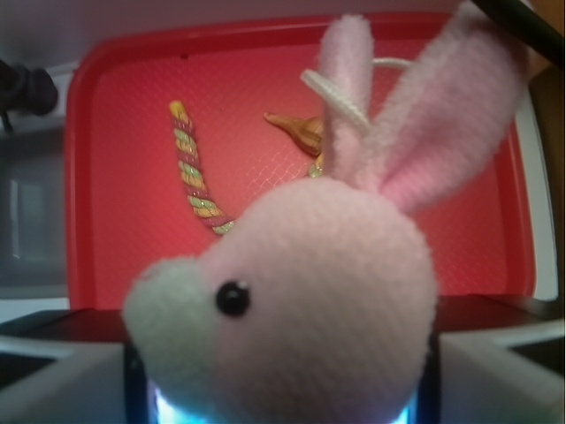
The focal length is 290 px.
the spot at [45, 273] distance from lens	28.0 cm
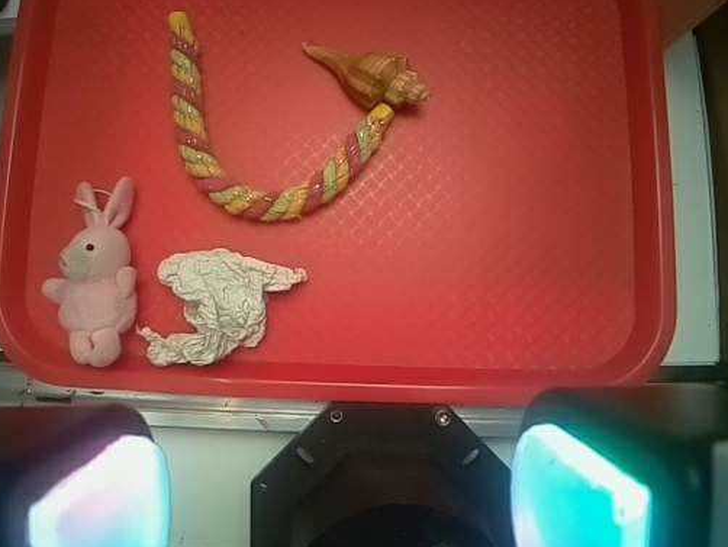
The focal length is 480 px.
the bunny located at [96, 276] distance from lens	25.1 cm
